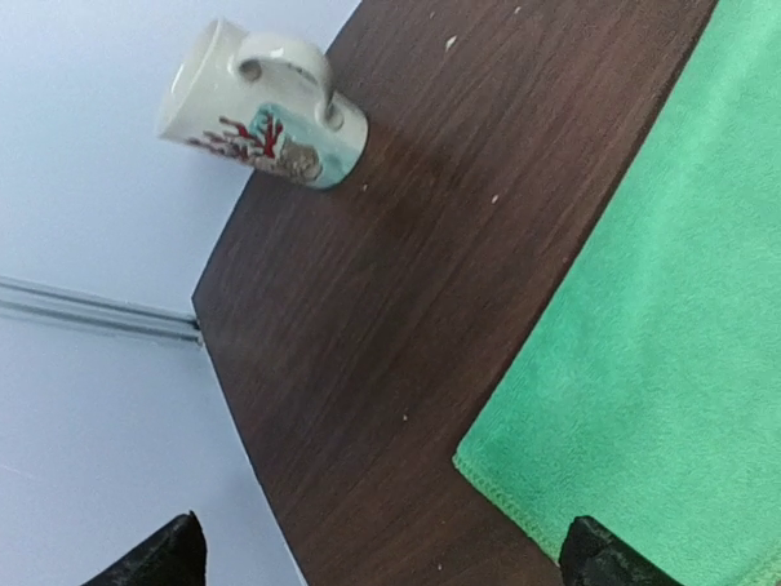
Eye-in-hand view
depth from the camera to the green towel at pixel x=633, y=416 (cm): 15.3
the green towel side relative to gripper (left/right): right
